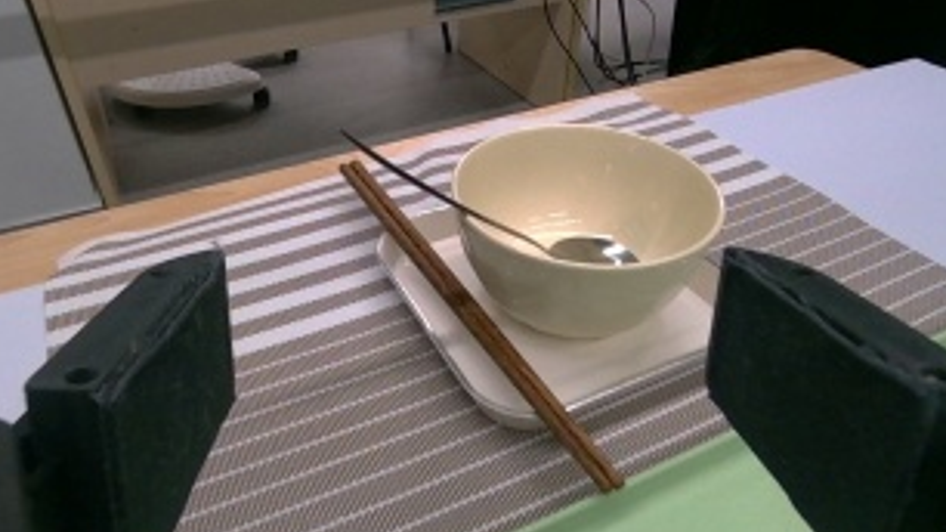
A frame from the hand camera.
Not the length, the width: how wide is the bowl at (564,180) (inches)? About 4.3 inches, judging by the image.
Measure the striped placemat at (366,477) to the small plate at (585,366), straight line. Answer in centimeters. About 11.1 centimeters apart.
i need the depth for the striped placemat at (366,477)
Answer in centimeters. It's roughly 26.5 centimeters from the lens.
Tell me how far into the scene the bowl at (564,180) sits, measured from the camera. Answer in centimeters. The depth is 35.6 centimeters.
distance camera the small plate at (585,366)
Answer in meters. Roughly 0.303 meters from the viewpoint.
